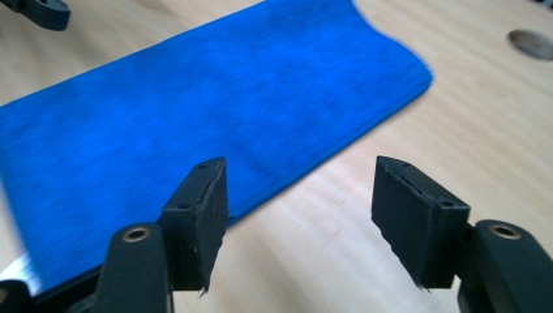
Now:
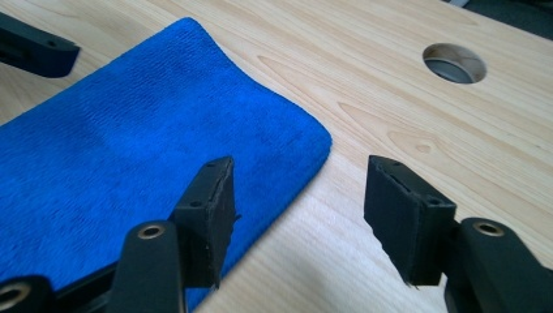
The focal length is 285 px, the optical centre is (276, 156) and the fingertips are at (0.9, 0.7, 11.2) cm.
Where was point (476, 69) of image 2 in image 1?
[550, 54]
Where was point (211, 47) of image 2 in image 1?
[342, 0]
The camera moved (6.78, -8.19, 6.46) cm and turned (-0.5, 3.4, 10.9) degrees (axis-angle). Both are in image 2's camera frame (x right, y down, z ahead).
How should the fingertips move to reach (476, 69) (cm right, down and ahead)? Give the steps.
Match in image 1: (550, 54)
Lens distortion: small
Without the rotation = (550, 54) rotated by (0.5, -3.4, -10.9) degrees = (497, 10)
Disparity in y = 10 - 69 = -59 px
Pixels from centre = 10 - 156 = -146 px
Depth = (focal length · move down - pixels from centre · move ahead) / disparity = (285 · (-8.19) - (-146) · 6.46) / (-59) = (-2334.15 - (-943.16)) / (-59) = -1390.99 / (-59) = 23.6 cm
Right of the camera ≈ 16.8 cm
Down from the camera ≈ -7.3 cm
Offset = (right, down, depth) - fingertips = (16.8, -7.3, 23.6) - (0.9, 0.7, 11.2) = (15.9, -8.0, 12.4) cm
If I closed now, would that point be between the fingertips? no
